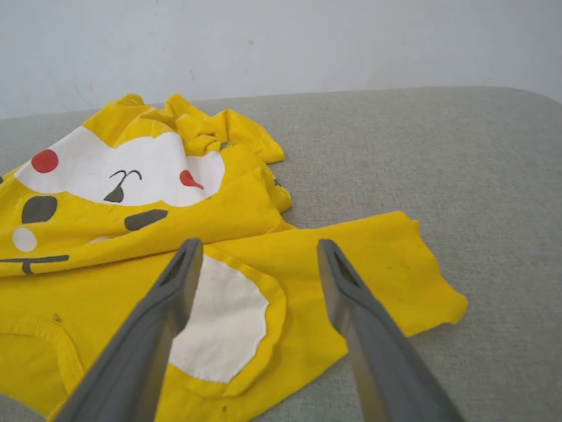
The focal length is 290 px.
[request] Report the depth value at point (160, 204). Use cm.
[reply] 21.3 centimetres.
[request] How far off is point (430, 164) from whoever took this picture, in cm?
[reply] Point (430, 164) sits about 25.8 centimetres away.
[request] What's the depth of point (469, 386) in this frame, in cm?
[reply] Estimated at 14.5 centimetres.
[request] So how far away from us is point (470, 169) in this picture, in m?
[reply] About 0.254 metres from the camera.
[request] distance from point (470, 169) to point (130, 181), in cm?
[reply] The distance is about 29.2 centimetres.
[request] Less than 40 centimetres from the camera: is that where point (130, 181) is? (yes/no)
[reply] yes
